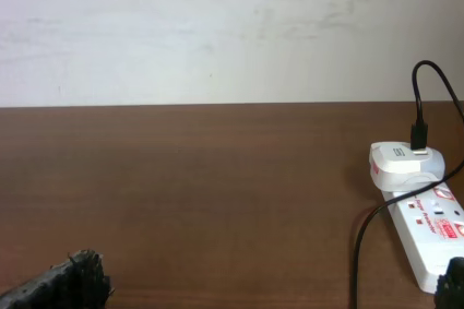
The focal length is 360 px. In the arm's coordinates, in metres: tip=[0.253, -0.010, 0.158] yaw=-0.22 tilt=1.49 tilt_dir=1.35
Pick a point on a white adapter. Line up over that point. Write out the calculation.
White adapter: at (438, 232)
Going straight down, the gripper lands: below the image
Error right in the image ≈ 0.137 m
Error up in the image ≈ 0.167 m
Image right, in the arm's axes = (cos(yaw), sin(yaw)) = (cos(-0.22), sin(-0.22)) = (0.976, -0.218)
Image up, in the arm's axes = (-sin(yaw), cos(yaw)) = (0.218, 0.976)
Move = error right × image right + error up × image up = 0.137 × (0.976, -0.218) + 0.167 × (0.218, 0.976) = (0.170, 0.133) m
Goal = tip + move = (0.253, -0.010) + (0.170, 0.133) = (0.423, 0.123) m
Distance to move = √(0.170² + 0.133²) = 0.216 m
Already lined up (within 0.02 m)? 0.216 ≥ 0.02, so no
